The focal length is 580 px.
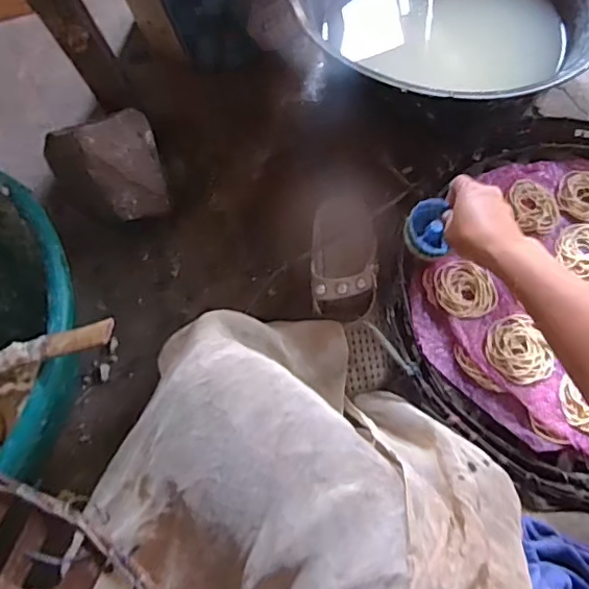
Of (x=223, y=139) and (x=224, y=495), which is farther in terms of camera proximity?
(x=223, y=139)

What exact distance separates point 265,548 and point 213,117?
2.008ft

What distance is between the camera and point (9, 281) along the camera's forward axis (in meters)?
0.799

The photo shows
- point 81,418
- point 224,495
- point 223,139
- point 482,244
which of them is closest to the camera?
point 224,495

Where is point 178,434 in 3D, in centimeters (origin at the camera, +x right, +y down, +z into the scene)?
(-8.6, 10.4, 48.9)

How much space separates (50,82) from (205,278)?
0.461m

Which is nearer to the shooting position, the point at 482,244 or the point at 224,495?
the point at 224,495

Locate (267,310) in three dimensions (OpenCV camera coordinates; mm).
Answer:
(-27, 13, 707)

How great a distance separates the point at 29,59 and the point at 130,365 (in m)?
0.557

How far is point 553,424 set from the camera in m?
0.578

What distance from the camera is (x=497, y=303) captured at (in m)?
0.631

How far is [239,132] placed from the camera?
32.93 inches

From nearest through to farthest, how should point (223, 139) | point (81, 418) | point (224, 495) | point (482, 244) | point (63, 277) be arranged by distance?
point (224, 495) < point (482, 244) < point (63, 277) < point (81, 418) < point (223, 139)

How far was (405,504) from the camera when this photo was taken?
450 millimetres

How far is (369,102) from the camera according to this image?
79.8 cm

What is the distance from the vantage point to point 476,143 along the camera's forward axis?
27.25 inches

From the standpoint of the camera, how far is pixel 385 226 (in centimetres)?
67.3

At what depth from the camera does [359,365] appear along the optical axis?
639mm

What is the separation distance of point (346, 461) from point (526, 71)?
653 millimetres

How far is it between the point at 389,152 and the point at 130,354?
1.341 ft

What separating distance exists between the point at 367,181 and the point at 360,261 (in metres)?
0.119

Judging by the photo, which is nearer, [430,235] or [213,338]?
[213,338]

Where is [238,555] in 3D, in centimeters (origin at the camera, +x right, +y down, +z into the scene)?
(-3.5, 18.2, 45.3)
